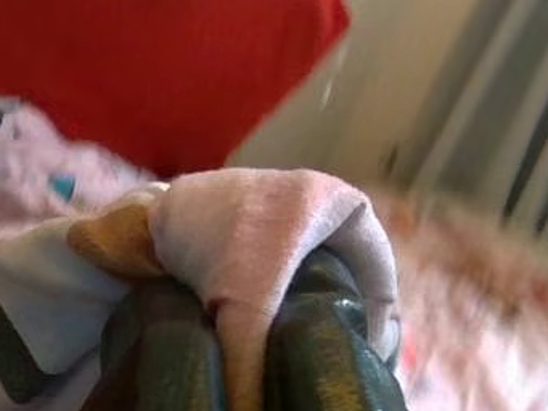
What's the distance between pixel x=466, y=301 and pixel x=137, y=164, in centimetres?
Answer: 55.7 cm
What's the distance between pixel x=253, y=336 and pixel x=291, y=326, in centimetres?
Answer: 0.5 cm
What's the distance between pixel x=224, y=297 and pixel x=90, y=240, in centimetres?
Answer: 3.2 cm
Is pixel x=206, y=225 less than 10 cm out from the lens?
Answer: yes
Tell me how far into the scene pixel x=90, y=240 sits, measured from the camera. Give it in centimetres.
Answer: 9.9 cm
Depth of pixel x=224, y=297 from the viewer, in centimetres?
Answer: 7.6 cm
